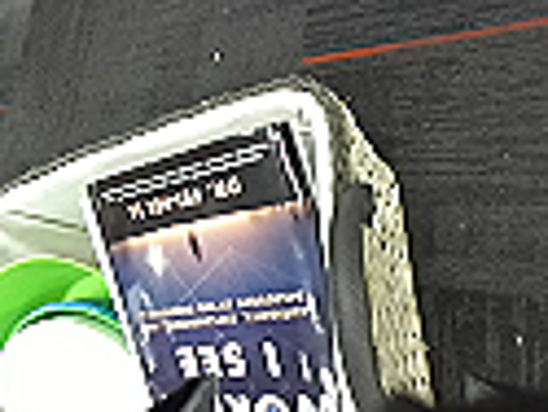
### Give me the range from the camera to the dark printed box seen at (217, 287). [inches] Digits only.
9.5

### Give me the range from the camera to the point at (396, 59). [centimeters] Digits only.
40.3

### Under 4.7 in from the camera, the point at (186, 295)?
No.

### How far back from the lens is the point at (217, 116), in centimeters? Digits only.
27.4

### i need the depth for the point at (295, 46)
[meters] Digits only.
0.467

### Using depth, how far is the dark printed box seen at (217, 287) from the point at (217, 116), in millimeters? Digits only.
120

